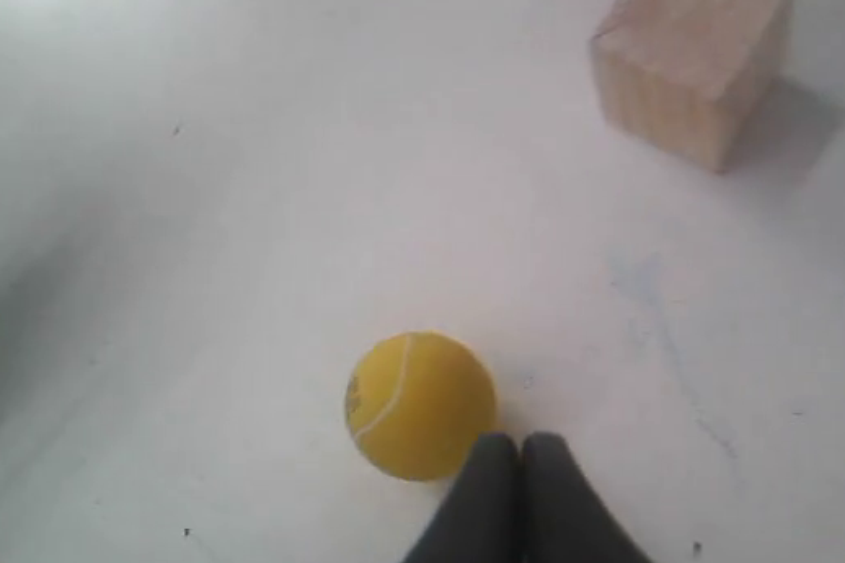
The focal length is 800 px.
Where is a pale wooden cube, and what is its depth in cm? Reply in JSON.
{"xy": [692, 56], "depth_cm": 32.9}
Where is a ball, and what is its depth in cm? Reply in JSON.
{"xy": [420, 407], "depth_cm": 29.5}
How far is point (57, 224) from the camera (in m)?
0.437
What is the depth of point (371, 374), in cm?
30.2
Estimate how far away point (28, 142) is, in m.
0.464
